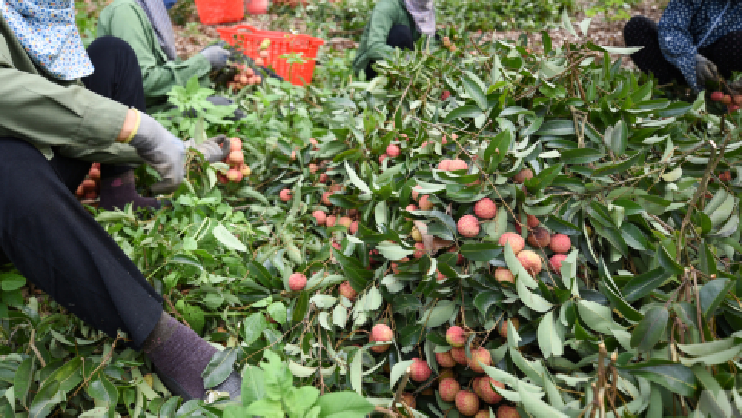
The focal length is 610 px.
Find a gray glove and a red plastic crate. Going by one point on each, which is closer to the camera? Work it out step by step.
Gray glove: pixel (160, 152), depth ≈ 128.6 cm
Red plastic crate: pixel (277, 49), depth ≈ 257.4 cm
Comparison: 128.6 < 257.4
Answer: gray glove
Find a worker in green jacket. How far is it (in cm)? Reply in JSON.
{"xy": [26, 123], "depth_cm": 109.4}
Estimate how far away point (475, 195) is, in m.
1.107
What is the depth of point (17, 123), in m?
1.086
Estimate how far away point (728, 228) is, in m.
1.090
